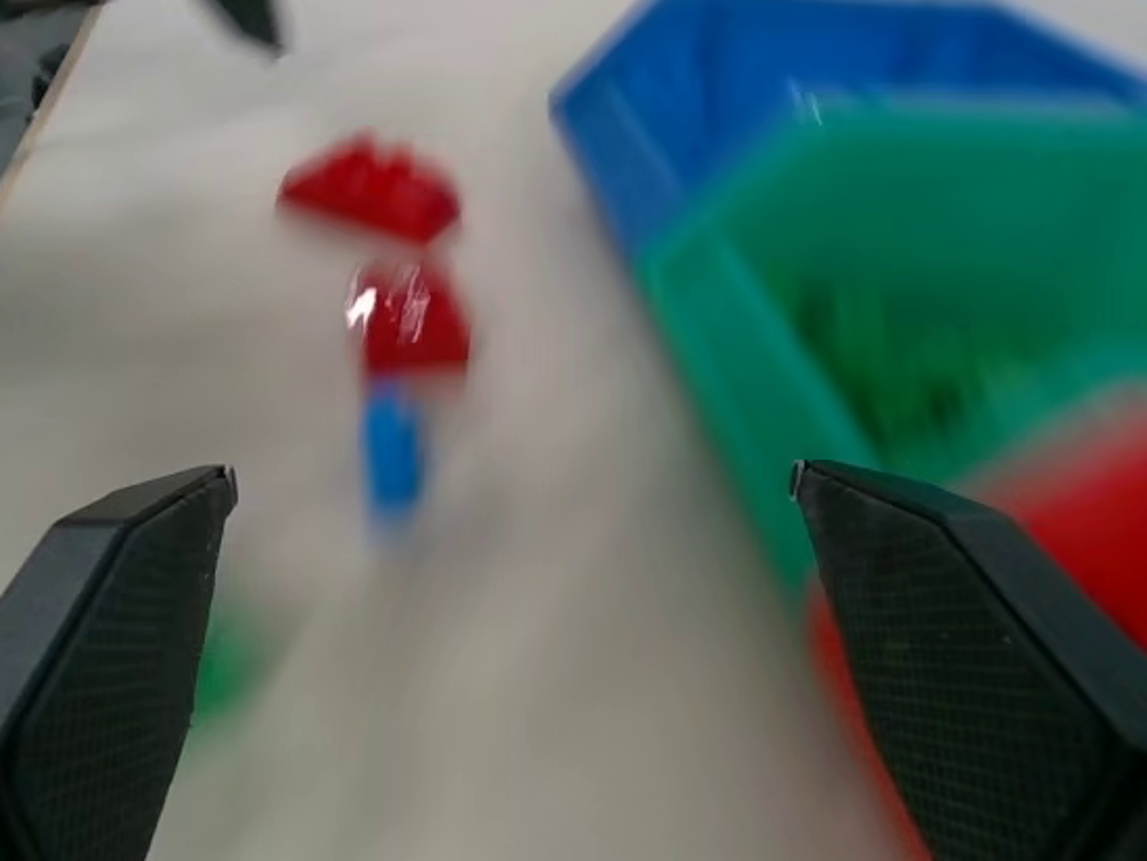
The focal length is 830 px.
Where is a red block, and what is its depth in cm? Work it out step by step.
Pixel: (391, 191)
Edge pixels: (301, 163), (459, 210)
Apparent size = sqrt((459 - 301)**2 + (210 - 163)**2) = 165 px
Actual size ~ 6.0 cm
Depth = focal length * actual size / apparent size = 830 * 6.0 / 165 = 30.2 cm
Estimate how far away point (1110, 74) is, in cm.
27.1
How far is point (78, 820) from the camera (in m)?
0.061
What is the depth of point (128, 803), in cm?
6.9
